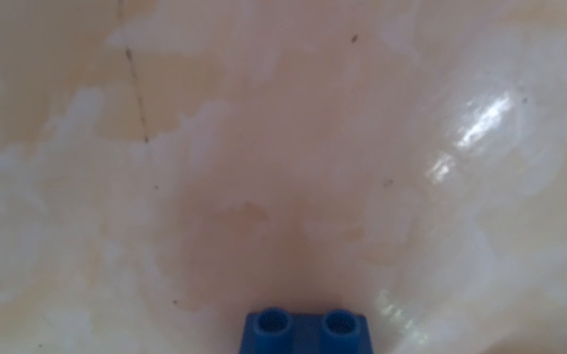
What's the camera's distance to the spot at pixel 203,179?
0.080 meters.
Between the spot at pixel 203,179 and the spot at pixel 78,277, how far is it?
0.044 meters.
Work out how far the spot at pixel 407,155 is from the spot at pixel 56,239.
0.084 meters.
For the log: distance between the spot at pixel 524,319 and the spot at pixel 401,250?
0.040 meters.
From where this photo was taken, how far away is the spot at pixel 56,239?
0.089 meters.
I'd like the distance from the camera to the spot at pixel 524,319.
0.087 meters.
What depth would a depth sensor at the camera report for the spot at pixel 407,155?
0.075 meters.
